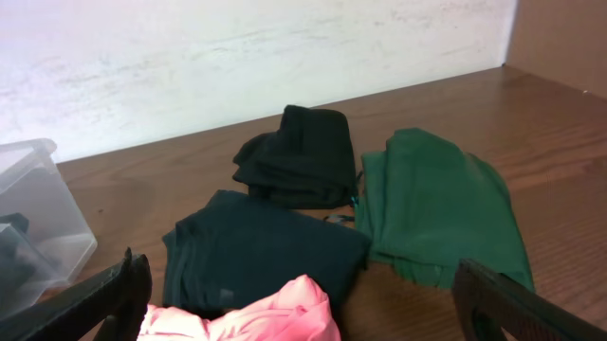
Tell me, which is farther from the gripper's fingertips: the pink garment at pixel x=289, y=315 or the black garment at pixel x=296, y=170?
The black garment.
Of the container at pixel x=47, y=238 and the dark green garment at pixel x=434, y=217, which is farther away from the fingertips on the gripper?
The container.
